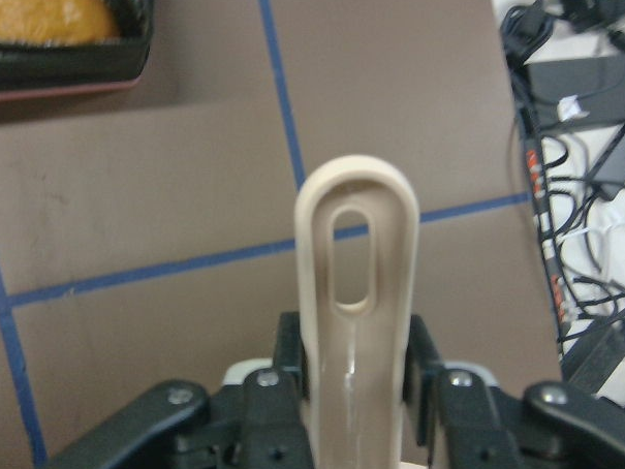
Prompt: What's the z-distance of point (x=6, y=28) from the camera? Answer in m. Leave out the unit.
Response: 0.332

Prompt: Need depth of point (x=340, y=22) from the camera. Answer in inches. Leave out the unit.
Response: 17.8

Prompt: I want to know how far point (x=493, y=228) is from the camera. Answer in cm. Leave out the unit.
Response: 50.1

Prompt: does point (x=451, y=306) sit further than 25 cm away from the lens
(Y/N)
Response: Y

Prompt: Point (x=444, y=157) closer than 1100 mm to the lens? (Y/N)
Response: Y

